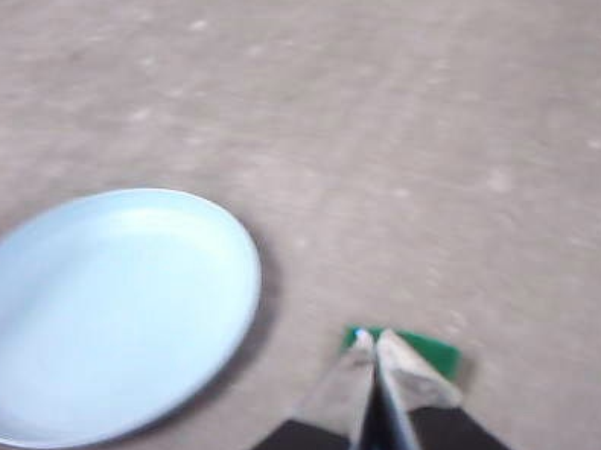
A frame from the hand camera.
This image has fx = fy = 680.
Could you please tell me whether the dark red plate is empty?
It's empty, but it's pale blue, not dark red

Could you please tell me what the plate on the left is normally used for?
Serving or holding food

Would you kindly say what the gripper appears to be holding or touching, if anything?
It seems to be at a flat green object

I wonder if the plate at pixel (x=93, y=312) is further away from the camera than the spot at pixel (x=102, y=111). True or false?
false

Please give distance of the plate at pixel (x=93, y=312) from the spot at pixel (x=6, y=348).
55 millimetres

